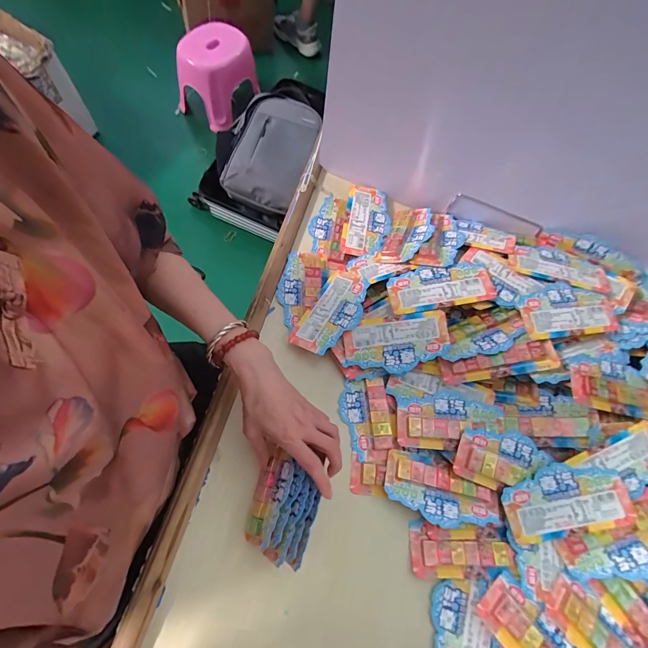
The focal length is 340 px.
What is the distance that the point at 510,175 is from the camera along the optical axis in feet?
1.581

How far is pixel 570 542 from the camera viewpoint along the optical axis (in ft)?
1.316

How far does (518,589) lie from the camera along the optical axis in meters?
0.389

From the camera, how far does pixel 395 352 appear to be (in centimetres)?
47.7

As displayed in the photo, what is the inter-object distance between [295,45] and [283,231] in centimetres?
168.9

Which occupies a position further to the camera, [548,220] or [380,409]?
[548,220]

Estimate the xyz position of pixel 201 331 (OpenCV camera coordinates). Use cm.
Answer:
(-13.4, 0.9, 37.1)

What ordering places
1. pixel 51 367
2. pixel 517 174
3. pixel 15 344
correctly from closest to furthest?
pixel 15 344 < pixel 51 367 < pixel 517 174

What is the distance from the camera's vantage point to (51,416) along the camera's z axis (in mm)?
198

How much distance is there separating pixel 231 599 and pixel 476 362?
1.383 feet

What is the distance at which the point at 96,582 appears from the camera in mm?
241

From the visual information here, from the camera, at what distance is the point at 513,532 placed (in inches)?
15.99

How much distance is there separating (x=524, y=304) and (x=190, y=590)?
1.800 ft

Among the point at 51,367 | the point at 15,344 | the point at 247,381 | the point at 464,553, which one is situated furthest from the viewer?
the point at 464,553

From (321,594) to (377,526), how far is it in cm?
10.3

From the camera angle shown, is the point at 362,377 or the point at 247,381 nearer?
the point at 247,381

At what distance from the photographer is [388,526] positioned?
0.427 meters

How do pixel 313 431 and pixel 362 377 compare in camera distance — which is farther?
pixel 362 377

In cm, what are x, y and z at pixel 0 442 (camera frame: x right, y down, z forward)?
(-16.9, 6.2, 17.2)

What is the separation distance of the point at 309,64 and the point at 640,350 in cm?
187.4

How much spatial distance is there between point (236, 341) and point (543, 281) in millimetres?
441

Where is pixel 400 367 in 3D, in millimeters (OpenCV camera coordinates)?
(107, 62, 474)

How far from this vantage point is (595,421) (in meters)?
0.451
